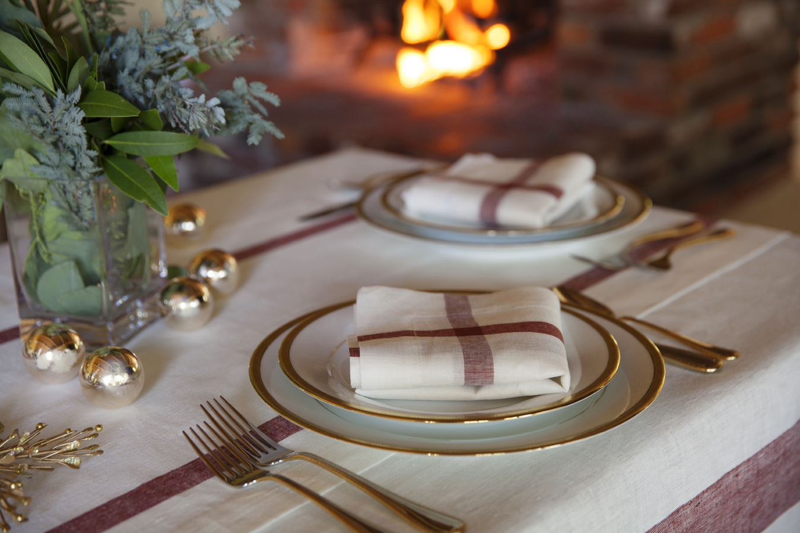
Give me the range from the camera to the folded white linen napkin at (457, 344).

roughly 29.6 inches

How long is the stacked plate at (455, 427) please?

roughly 10.5 inches

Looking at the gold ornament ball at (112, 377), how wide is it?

roughly 1.7 inches

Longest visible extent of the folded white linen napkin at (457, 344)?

roughly 5.6 inches

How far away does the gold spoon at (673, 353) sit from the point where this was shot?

roughly 32.6 inches

